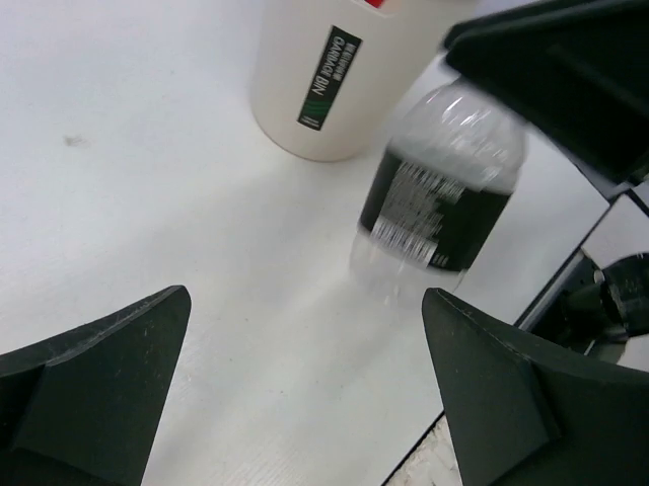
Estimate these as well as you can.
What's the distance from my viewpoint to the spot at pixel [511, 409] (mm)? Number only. 80
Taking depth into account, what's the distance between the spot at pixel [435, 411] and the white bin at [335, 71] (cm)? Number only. 34.0
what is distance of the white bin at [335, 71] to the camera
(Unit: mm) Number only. 344
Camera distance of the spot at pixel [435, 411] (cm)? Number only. 39.8
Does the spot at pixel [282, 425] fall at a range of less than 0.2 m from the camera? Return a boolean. False
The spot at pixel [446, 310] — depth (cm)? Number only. 12.2
